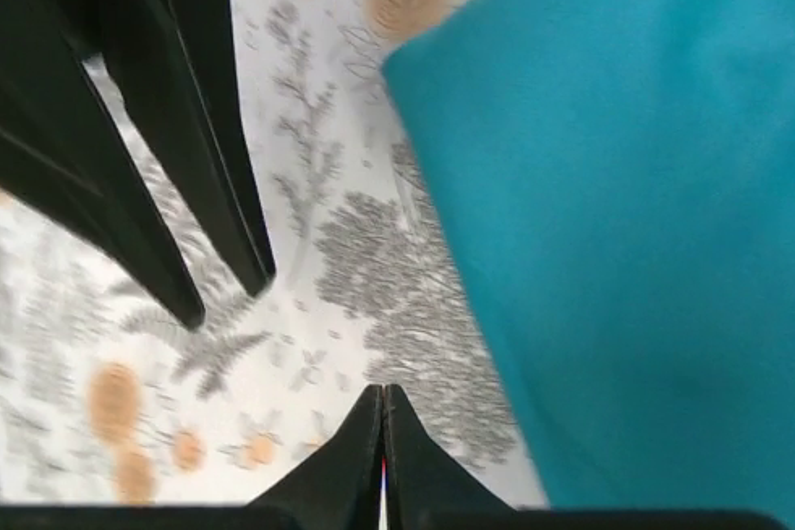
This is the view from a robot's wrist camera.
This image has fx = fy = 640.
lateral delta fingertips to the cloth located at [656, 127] 84 millimeters right.
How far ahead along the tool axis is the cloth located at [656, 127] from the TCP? Roughly 90 millimeters.
